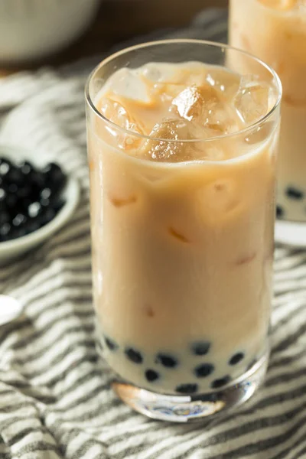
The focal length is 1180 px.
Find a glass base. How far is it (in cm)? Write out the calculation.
Position in the image: (194, 402)
Endpoints: (127, 404), (260, 384)
Span in pixels = sqrt((260 - 127)^2 + (404 - 384)^2) = 134 px
Real span: about 5.8 cm
Depth = focal length * real span / span in pixels = 1180 * 5.8 / 134 = 51.1 cm
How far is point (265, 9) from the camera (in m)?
0.542
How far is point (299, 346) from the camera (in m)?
0.544
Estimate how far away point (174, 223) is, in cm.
45.0
